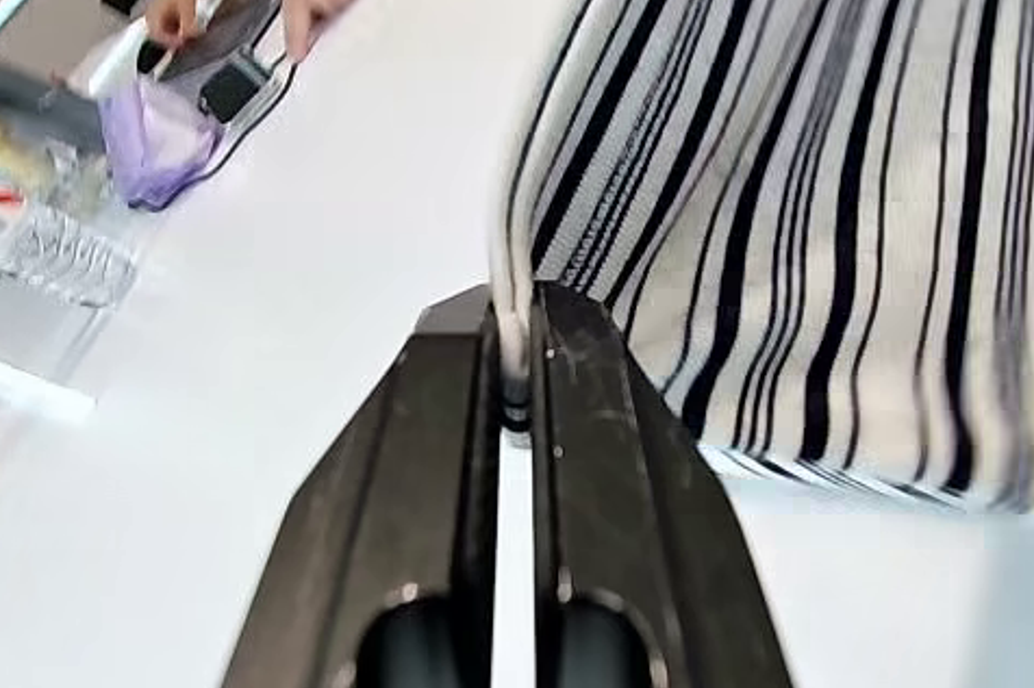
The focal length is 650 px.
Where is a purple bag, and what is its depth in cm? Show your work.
Location: (157, 137)
Endpoints: (113, 175), (188, 99)
Apparent size = √((188 − 113)² + (175 − 99)²) = 107 px
True size ≈ 10.7 cm
Depth = focal length × true size / apparent size = 650 × 10.7 / 107 = 65.0 cm
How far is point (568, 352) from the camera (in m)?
0.073
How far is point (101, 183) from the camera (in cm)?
76.9
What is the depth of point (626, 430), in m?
0.064
